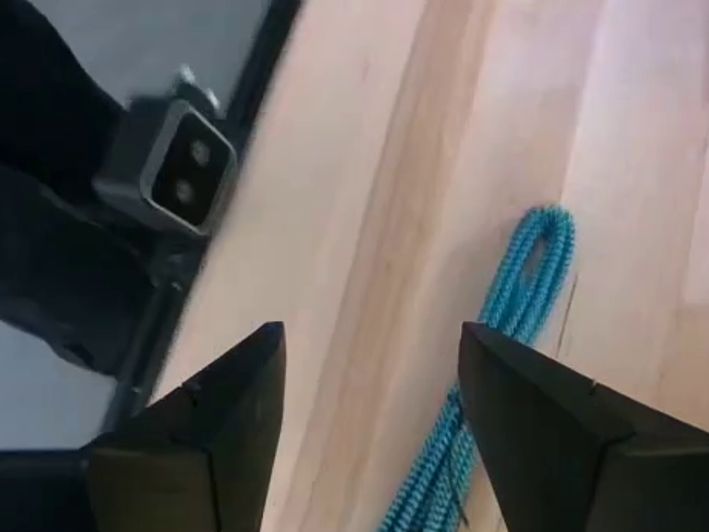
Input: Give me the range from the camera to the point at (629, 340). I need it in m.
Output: Somewhere near 0.180 m.
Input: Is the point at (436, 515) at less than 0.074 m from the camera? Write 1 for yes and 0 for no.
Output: 0
